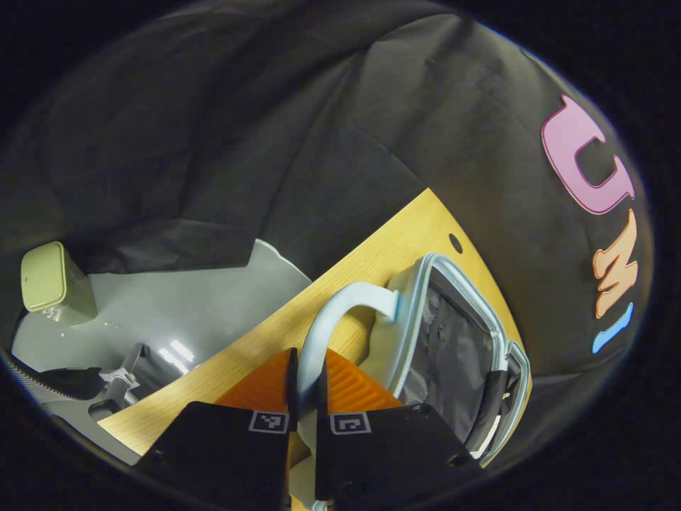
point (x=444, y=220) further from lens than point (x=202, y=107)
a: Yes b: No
a: Yes
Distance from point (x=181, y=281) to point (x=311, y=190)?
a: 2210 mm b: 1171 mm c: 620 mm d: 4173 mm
c: 620 mm
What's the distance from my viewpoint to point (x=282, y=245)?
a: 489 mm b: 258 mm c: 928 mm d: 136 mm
c: 928 mm
